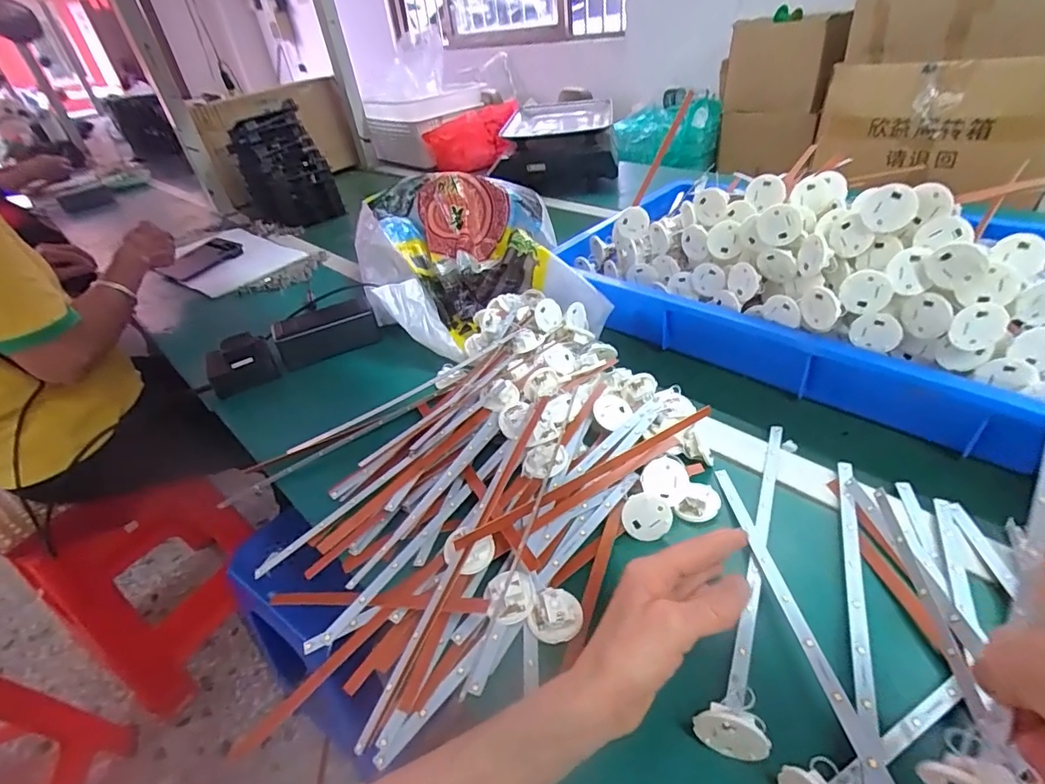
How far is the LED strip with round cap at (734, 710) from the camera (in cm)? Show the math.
Endpoints: (772, 425), (759, 761)
True span ≈ 24.9 cm
Span in pixels = √((772 - 759)² + (761 - 425)²) = 336 px
Focal length ≈ 510 px
Distance from the camera = focal length × true span / span in pixels = 510 × 24.9 / 336 = 37.8 cm
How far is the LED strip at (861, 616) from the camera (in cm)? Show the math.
Endpoints: (840, 462), (868, 729)
True span ≈ 18.7 cm
Span in pixels = √((868 - 840)² + (729 - 462)²) = 268 px
Distance from the camera = focal length × true span / span in pixels = 510 × 18.7 / 268 = 35.6 cm
